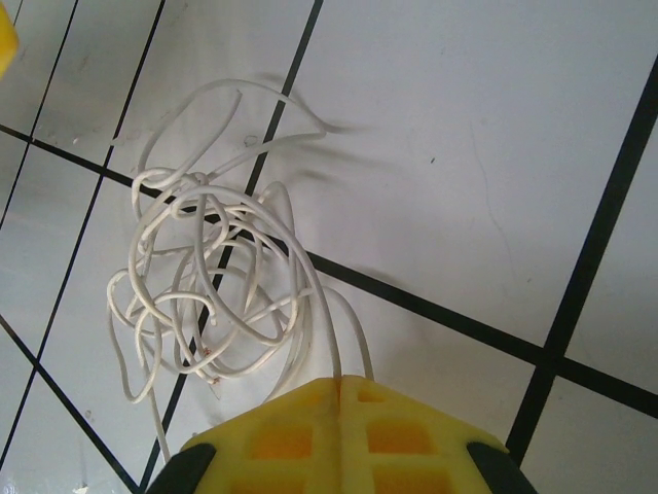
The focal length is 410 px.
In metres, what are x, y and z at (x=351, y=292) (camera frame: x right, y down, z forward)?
(0.006, 0.011, 0.111)

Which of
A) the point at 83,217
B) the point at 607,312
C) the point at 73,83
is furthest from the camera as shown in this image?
the point at 73,83

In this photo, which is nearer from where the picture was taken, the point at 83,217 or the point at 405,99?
the point at 405,99

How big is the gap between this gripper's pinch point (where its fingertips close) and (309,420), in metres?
0.022

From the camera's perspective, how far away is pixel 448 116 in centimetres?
10.4

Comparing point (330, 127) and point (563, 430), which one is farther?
point (330, 127)

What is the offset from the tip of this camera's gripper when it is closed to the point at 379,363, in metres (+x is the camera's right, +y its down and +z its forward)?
(0.011, -0.006, 0.009)

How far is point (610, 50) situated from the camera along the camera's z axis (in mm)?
86

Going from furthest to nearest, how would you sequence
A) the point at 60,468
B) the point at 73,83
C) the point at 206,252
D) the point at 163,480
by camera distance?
1. the point at 73,83
2. the point at 60,468
3. the point at 206,252
4. the point at 163,480

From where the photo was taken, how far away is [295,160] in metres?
0.129

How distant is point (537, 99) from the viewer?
9.3 centimetres

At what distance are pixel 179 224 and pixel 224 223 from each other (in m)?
0.041

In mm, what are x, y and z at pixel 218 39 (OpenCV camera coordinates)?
(-44, -85, 162)

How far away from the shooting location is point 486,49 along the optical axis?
0.332ft

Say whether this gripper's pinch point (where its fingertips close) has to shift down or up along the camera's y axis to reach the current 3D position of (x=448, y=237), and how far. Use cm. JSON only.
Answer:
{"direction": "up", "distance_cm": 3.8}

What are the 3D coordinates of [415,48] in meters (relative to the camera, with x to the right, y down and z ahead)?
(0.024, -0.056, 0.113)

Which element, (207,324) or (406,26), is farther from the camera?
(207,324)

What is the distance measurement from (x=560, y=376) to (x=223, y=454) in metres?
0.066

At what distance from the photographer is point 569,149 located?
0.087m

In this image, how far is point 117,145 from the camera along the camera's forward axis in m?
0.191

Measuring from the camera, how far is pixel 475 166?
0.321ft

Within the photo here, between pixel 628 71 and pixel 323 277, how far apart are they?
0.085m

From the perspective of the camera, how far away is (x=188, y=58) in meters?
0.171

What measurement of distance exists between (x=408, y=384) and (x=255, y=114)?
0.336ft

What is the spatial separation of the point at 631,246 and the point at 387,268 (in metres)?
0.052

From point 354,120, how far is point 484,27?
4.1cm

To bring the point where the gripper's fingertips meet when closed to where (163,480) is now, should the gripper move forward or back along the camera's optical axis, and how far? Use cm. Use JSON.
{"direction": "back", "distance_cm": 3.7}
